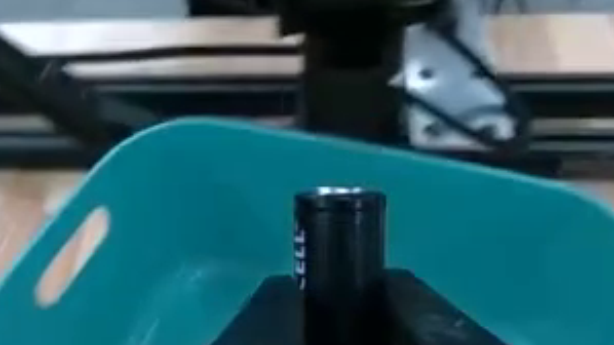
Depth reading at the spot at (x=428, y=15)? Approx. 31.0 cm.
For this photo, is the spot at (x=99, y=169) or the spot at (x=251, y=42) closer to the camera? The spot at (x=99, y=169).
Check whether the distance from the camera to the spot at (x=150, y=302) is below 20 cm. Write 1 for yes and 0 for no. 0
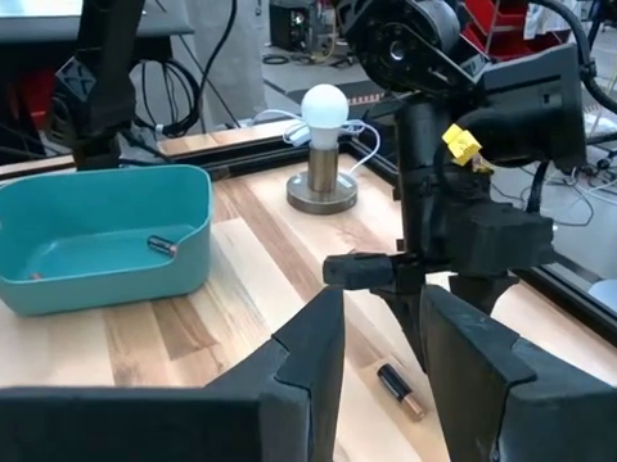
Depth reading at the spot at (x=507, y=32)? Approx. 356.0 cm.
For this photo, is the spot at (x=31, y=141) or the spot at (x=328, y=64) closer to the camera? The spot at (x=31, y=141).
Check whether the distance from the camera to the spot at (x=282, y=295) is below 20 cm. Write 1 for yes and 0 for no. 0
